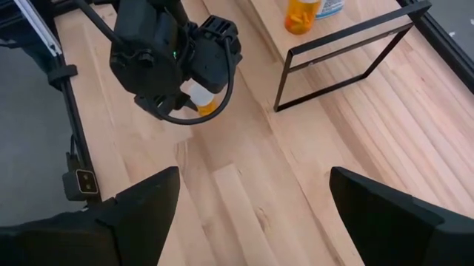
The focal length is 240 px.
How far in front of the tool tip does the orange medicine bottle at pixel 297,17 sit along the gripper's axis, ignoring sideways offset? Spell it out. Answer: Two hundred sixty-two millimetres
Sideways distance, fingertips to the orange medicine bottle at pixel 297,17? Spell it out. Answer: Seventy-two millimetres right
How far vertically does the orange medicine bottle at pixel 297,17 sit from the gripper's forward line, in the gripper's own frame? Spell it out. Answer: Ninety millimetres up
